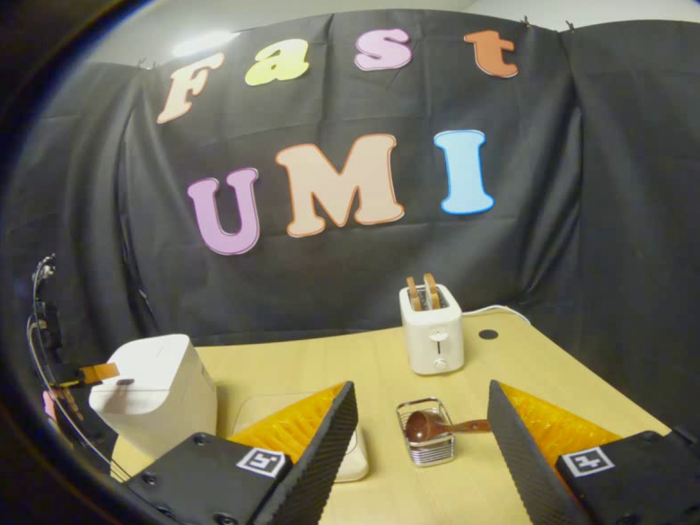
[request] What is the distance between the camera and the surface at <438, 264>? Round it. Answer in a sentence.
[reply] In camera coordinates, the surface at <438, 264> has a depth of 35 in.
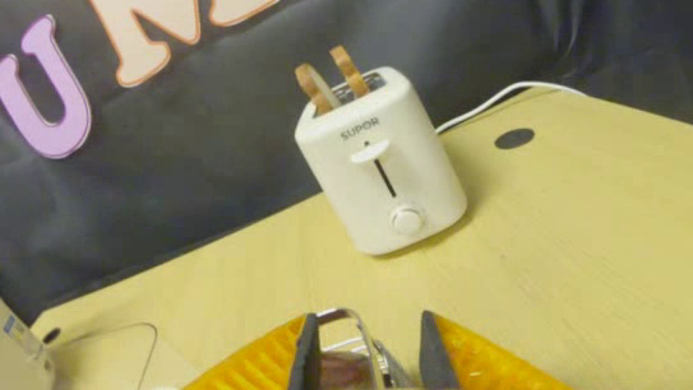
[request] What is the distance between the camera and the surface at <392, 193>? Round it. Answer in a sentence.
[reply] In camera coordinates, the surface at <392, 193> has a depth of 15 in.
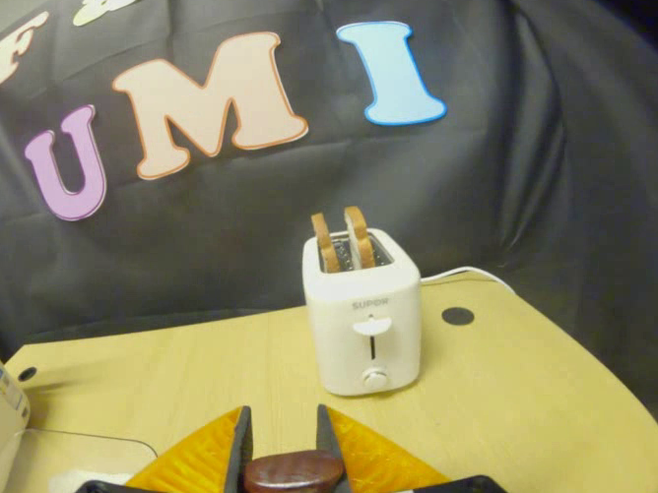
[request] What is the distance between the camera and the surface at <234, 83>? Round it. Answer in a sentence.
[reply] In camera coordinates, the surface at <234, 83> has a depth of 22 in.
